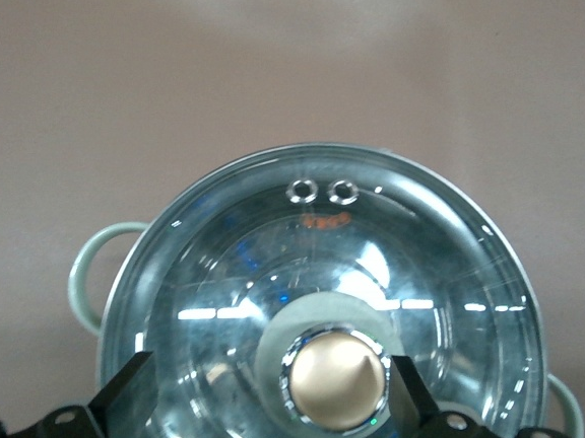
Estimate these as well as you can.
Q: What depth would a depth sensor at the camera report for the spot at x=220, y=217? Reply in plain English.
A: It's 0.219 m away.
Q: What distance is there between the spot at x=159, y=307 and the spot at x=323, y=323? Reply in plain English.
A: Straight line: 0.095 m.
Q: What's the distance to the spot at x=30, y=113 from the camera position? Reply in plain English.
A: The spot at x=30, y=113 sits about 0.373 m away.
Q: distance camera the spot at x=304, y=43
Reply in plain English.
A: Maybe 0.388 m.
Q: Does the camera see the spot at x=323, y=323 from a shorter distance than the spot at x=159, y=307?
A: yes
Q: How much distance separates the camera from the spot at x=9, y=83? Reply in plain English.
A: That's 0.378 m.
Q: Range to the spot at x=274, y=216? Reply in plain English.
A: The depth is 0.221 m.
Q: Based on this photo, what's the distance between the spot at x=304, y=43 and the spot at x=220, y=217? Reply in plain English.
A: Roughly 0.247 m in a straight line.
